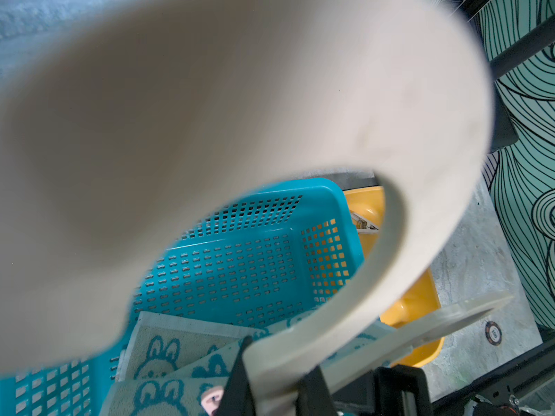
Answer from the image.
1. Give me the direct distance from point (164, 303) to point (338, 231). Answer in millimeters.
It's about 244 millimeters.
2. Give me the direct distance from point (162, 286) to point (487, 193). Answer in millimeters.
It's about 699 millimeters.
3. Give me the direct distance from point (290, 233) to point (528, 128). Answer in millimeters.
It's about 592 millimeters.
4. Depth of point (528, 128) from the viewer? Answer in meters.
Roughly 0.525 meters.
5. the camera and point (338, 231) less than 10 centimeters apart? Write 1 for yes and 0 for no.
0
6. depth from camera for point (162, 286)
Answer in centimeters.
Close to 30.6 centimeters.
